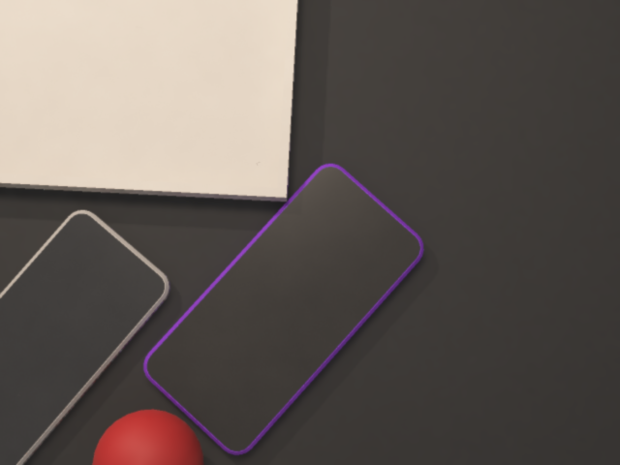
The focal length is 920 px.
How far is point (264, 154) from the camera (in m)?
0.520
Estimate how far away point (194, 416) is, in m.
0.498
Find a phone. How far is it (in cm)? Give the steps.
Location: (283, 308)
Edge pixels: (187, 414), (380, 202)
Size in the image = sqrt((380 - 187)^2 + (414 - 202)^2) = 287 px
Actual size: about 15.7 cm
Distance from the camera = focal length * actual size / size in the image = 920 * 15.7 / 287 = 50.3 cm
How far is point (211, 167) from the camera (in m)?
0.519
